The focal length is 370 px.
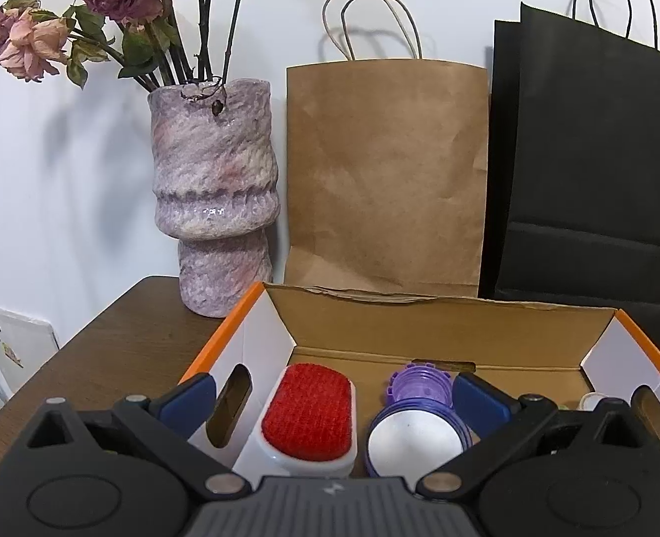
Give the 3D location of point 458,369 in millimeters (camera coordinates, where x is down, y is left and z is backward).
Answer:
(89, -114, -306)

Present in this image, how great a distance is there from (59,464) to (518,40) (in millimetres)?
375

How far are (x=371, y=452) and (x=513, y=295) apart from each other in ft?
0.66

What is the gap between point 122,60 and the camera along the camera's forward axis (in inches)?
10.85

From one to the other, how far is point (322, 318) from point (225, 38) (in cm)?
34.3

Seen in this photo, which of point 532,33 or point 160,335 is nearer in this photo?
point 532,33

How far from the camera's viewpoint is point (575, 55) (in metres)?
0.23

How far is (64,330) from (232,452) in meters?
0.65

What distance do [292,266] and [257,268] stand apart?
0.04 m

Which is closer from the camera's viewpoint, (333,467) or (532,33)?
(333,467)

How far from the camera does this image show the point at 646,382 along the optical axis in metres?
0.20

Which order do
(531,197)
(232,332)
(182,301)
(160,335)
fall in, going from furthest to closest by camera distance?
(182,301), (160,335), (531,197), (232,332)

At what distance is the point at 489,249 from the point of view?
0.34m

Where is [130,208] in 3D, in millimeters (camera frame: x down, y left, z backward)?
(-89, 291, -482)

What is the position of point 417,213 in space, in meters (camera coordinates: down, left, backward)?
(-0.052, -0.082, -0.343)

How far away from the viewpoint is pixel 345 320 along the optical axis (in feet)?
1.02

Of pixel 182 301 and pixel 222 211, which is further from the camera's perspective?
pixel 182 301

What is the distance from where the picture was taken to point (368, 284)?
0.38 meters

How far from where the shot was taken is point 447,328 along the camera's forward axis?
30.0 centimetres

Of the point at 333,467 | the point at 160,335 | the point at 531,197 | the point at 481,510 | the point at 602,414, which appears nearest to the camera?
the point at 481,510

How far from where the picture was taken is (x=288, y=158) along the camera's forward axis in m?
0.38

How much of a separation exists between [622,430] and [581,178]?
10.76 inches

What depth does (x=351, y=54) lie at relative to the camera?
14.17 inches
